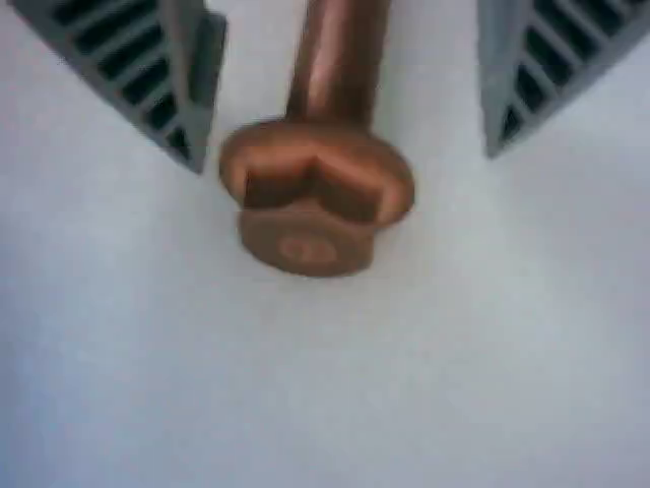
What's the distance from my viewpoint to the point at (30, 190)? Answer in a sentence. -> The camera is 131 mm from the point at (30, 190).
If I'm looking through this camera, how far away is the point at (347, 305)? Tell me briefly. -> 153 mm, roughly.
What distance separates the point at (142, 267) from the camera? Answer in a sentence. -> That's 143 mm.
